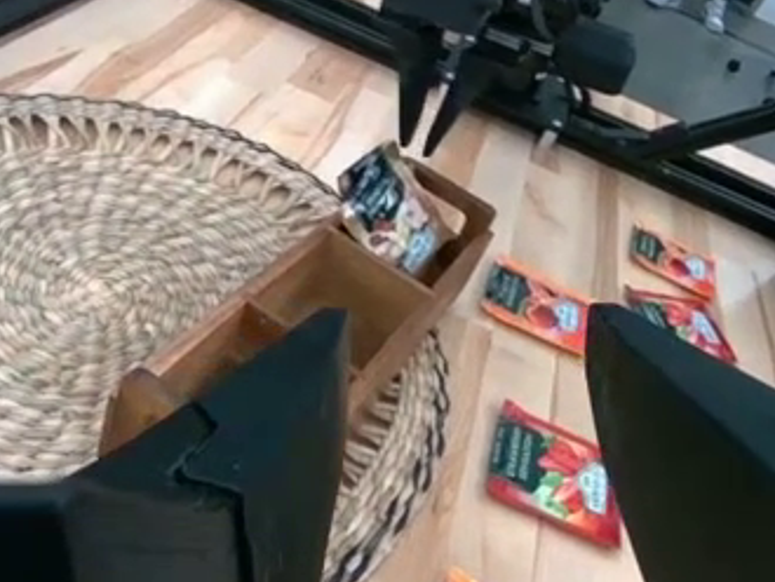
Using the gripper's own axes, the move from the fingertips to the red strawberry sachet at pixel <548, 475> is 67 millimetres right, 217 millimetres down and 238 millimetres forward.
